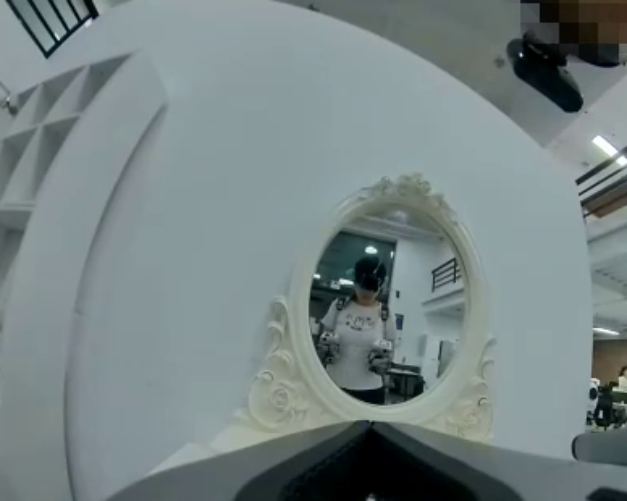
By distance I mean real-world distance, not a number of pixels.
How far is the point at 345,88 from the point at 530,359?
119.2 cm

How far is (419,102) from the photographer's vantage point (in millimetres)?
894

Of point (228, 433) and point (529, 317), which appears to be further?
point (529, 317)

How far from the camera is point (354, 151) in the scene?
2.591 ft

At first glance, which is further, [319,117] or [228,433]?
[319,117]

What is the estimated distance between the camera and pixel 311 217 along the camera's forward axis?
70.9 cm

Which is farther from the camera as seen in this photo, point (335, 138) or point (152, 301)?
point (335, 138)

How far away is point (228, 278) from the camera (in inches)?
26.02

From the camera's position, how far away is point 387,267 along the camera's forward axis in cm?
66.2

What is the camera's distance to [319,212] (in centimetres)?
71.4

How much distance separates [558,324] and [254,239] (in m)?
1.054

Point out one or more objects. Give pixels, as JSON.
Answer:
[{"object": "mirror", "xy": [382, 319]}]

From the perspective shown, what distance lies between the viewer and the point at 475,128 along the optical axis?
0.864 metres

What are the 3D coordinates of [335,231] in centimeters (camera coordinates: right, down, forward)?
(5.8, -5.1, 67.2)

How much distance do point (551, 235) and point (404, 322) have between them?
74.6 cm

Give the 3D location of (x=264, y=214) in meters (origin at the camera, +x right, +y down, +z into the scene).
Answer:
(-0.141, -0.105, 0.723)

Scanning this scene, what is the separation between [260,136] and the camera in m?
0.836

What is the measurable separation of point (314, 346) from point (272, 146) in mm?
640
